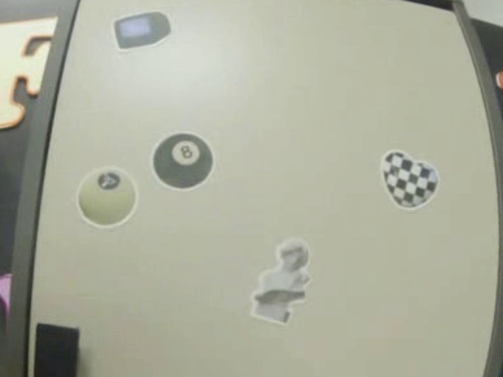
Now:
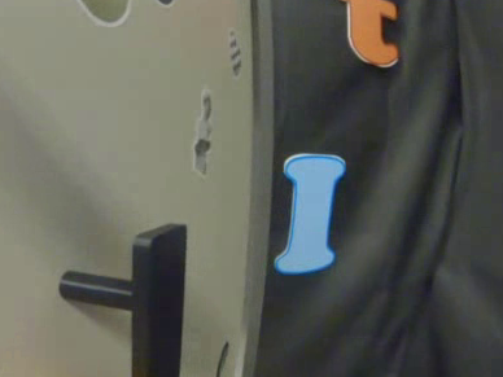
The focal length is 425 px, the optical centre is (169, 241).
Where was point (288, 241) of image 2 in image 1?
hidden
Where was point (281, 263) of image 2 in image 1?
out of view
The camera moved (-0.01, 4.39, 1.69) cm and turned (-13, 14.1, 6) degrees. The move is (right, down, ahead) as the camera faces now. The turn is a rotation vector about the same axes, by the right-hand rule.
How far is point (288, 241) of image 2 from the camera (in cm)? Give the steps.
Same point in image 1: hidden, so can't triangulate
Depth by eye ≈ 93.1 cm
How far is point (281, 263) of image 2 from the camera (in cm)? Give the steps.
Same point in image 1: out of view, so can't triangulate
Depth by eye ≈ 94.5 cm
